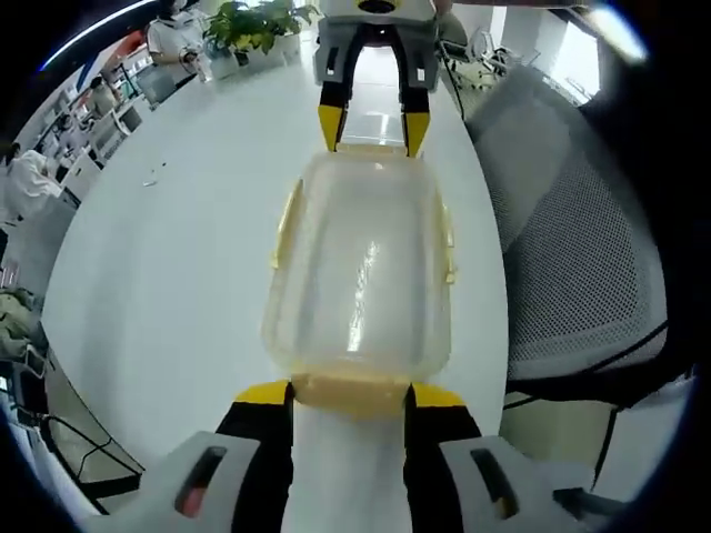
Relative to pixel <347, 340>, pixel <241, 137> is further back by 158 millimeters.
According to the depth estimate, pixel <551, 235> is 192 millimeters from the camera.
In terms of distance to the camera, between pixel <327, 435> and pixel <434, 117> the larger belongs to pixel <434, 117>.
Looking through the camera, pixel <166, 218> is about 275 millimeters away.
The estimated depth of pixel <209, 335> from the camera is 207 millimeters.
